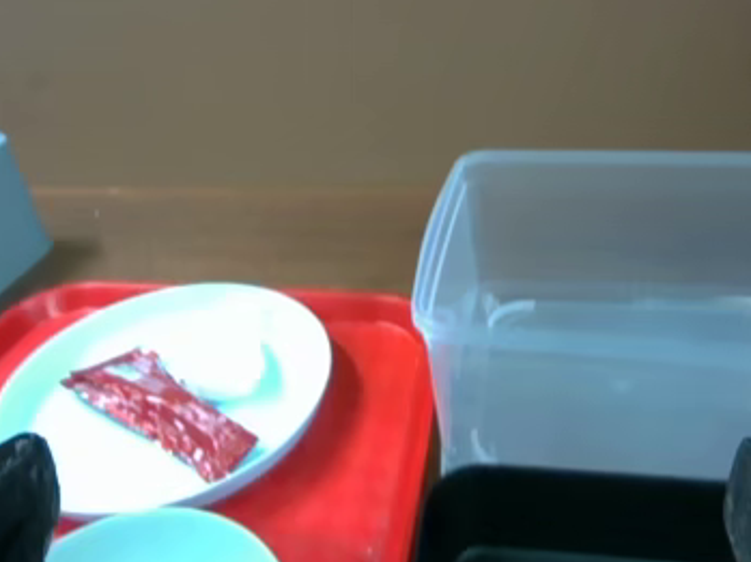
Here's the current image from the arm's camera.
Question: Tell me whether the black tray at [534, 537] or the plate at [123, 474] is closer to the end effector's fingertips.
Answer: the black tray

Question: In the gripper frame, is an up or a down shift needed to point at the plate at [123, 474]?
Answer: down

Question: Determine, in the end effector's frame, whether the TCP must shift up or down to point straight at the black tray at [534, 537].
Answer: down

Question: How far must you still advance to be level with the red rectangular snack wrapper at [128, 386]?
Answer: roughly 242 mm

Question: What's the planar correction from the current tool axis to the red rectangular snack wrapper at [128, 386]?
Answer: 149 mm left, 178 mm down

